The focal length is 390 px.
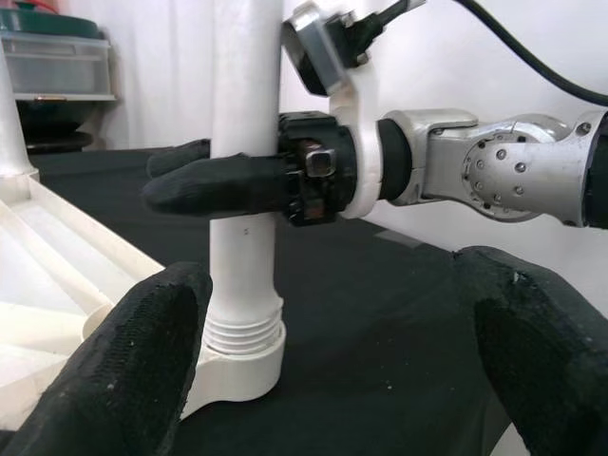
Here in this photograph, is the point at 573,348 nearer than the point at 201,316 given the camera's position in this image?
Yes

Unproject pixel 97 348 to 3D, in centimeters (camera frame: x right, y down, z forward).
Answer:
(-3.6, 2.0, 6.4)

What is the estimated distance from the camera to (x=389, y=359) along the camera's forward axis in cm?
29.7

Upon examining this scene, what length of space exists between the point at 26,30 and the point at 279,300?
3.633ft

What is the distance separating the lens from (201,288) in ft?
0.300

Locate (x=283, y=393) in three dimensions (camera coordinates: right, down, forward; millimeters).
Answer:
(-18, 106, 246)

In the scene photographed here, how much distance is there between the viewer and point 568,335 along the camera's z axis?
2.52 inches

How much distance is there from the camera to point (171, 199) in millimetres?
168

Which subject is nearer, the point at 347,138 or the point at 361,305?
the point at 347,138

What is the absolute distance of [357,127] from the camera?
20.4 centimetres

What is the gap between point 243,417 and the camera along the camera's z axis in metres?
0.227

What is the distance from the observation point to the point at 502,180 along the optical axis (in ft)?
0.684

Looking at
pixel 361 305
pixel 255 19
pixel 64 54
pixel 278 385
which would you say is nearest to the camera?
pixel 255 19

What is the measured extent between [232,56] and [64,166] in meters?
0.773

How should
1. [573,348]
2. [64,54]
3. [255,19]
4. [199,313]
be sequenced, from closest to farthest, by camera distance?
[573,348], [199,313], [255,19], [64,54]

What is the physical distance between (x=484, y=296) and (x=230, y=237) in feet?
0.513

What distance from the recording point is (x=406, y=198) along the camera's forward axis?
0.241 metres

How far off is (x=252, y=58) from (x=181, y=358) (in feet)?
0.511

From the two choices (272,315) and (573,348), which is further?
(272,315)

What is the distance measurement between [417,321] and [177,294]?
31.3cm

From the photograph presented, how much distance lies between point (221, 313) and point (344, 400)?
0.097 meters

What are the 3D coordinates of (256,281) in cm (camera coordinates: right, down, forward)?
(-3.3, 3.3, 23.3)

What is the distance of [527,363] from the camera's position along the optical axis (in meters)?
0.072
